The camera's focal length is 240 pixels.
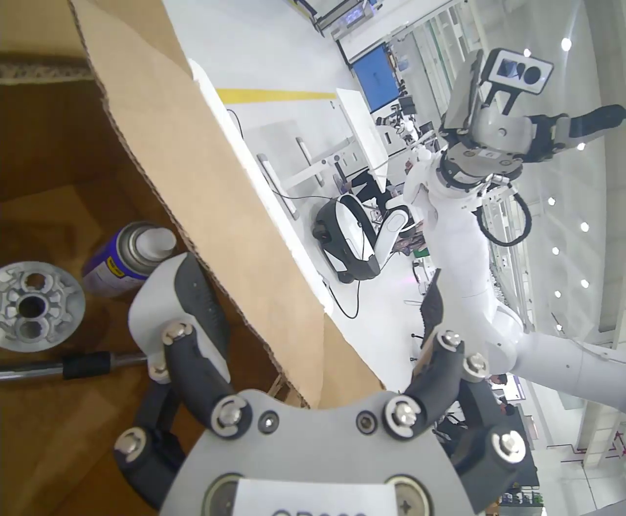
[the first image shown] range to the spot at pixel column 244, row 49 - 5.6 feet
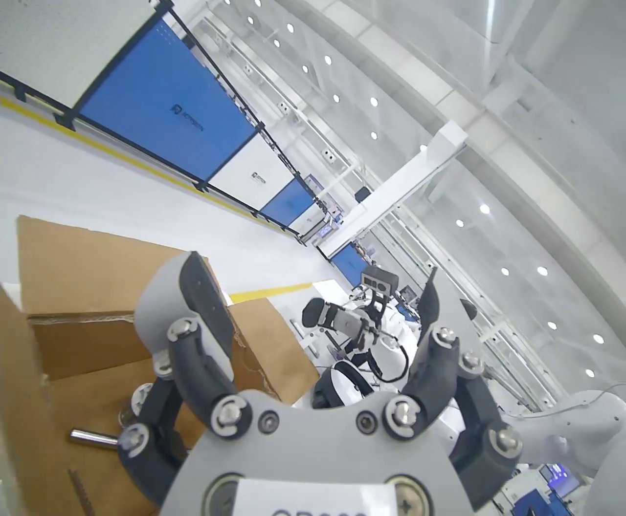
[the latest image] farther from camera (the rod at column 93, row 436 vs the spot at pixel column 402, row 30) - The spot at pixel column 402, row 30
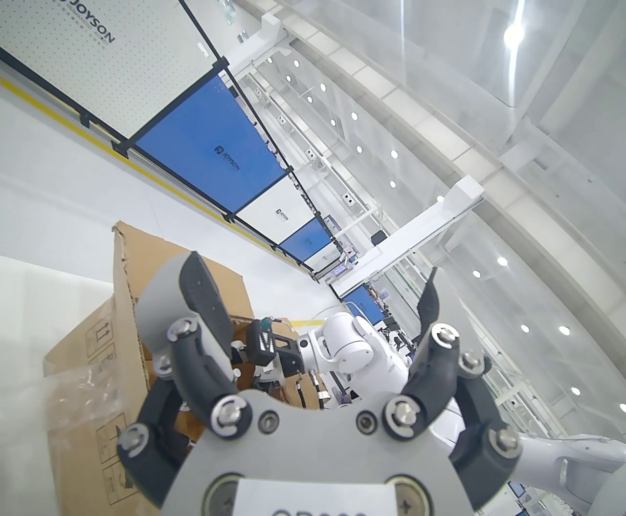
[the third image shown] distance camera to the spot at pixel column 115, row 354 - 0.8 feet
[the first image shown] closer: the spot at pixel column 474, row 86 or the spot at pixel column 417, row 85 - The spot at pixel column 474, row 86
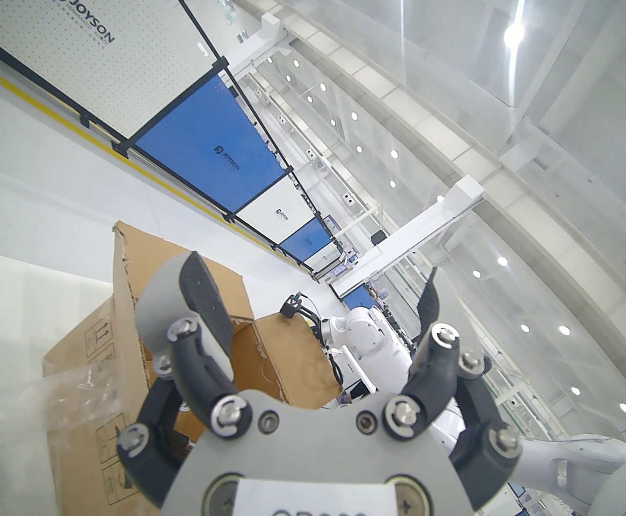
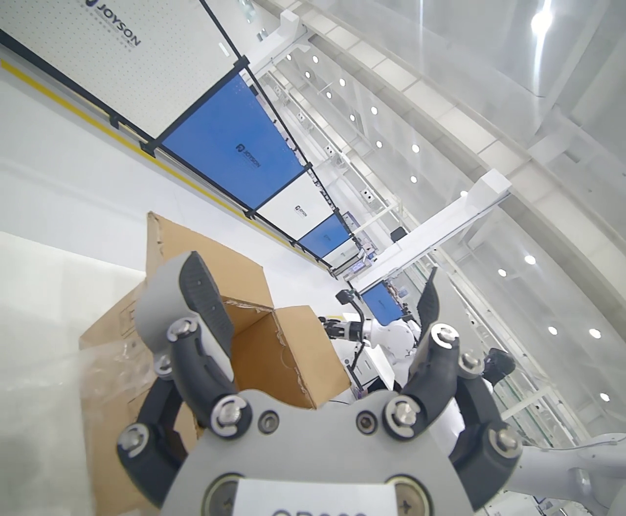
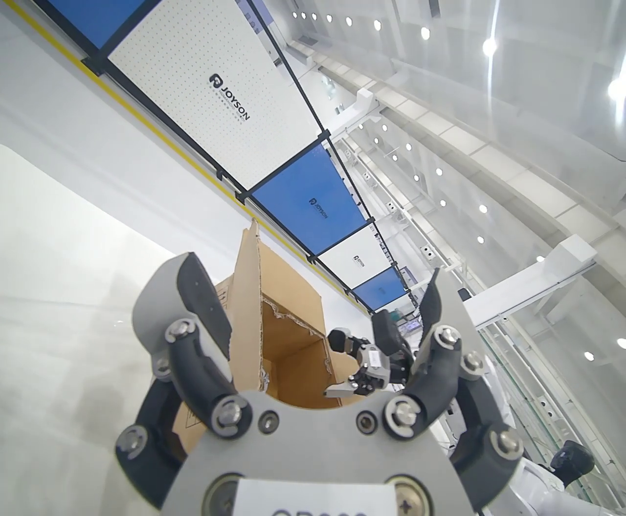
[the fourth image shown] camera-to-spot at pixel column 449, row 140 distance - 21.4 feet
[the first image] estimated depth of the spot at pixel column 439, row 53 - 20.8 feet
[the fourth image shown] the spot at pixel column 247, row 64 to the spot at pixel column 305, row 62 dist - 7.6 feet
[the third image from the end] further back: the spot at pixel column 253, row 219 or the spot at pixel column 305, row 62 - The spot at pixel column 305, row 62
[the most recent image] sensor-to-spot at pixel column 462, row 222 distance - 29.5 feet
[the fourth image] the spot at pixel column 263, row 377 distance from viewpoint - 1.6 feet
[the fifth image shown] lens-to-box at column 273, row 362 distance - 1.7 feet
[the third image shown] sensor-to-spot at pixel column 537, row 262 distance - 20.3 feet
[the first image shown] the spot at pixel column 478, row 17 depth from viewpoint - 18.7 feet
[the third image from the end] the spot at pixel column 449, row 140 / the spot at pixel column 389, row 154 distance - 7.8 feet
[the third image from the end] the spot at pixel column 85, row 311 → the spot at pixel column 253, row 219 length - 10.1 feet
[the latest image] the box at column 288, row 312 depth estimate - 1.6 feet
